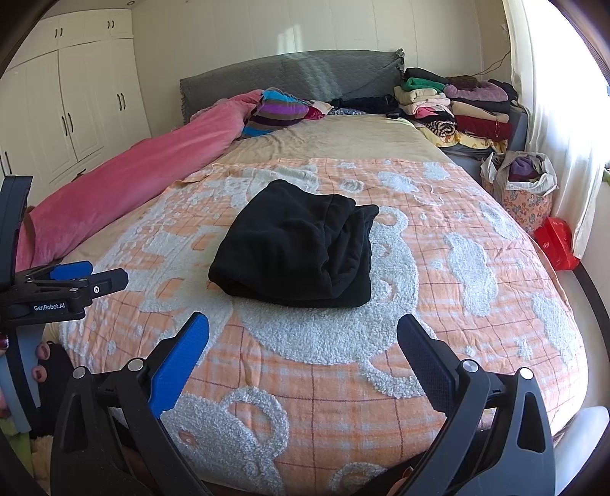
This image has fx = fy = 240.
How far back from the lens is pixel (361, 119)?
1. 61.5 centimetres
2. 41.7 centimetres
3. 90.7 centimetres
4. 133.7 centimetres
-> 4.
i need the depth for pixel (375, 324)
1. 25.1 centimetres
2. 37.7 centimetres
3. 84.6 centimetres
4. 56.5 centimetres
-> 1.
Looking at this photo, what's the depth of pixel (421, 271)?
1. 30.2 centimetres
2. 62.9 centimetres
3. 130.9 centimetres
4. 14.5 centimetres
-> 1.
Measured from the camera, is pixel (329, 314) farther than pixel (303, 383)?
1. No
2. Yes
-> 2.
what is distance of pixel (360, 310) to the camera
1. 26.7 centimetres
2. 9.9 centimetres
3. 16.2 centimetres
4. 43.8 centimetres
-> 1.
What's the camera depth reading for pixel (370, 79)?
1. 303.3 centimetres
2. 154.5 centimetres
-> 2.
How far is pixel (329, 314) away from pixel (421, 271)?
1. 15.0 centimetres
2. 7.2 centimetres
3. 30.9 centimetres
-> 1.
